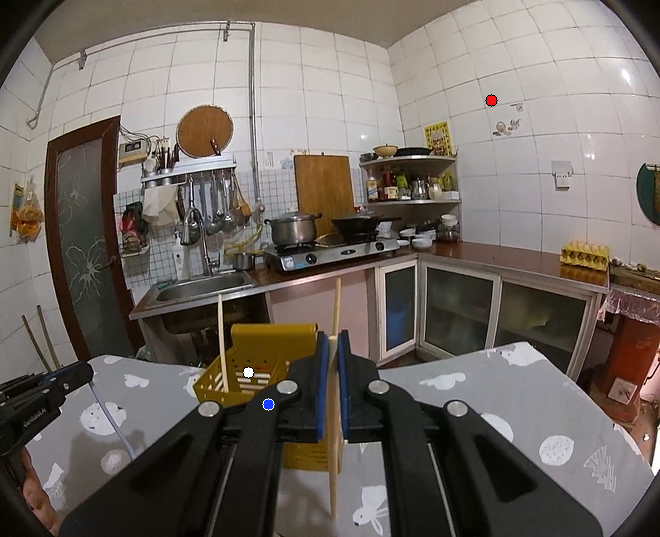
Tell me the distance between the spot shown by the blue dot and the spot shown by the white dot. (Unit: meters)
0.26 meters or so.
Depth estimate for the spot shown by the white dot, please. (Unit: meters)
It's about 0.30 meters away.
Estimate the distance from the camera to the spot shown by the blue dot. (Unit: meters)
Maybe 0.06 meters.
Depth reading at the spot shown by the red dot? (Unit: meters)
Close to 1.19 meters.
